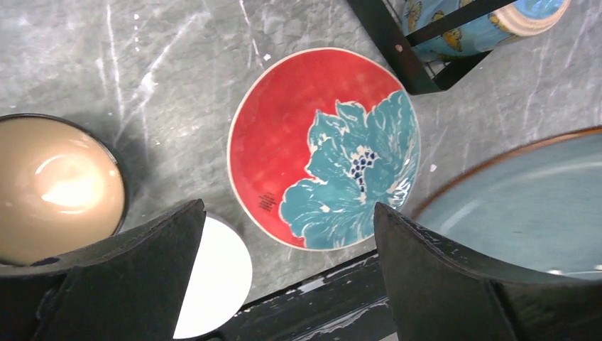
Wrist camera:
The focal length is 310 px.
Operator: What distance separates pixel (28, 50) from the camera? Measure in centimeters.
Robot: 27.2 centimeters
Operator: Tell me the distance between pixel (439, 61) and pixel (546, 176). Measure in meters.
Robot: 0.209 meters
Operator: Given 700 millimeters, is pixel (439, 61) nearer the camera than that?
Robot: yep
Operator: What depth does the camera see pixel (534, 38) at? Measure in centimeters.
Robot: 40.1 centimeters
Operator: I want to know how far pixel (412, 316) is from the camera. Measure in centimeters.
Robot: 9.6 centimeters
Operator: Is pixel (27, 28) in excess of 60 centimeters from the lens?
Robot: nope
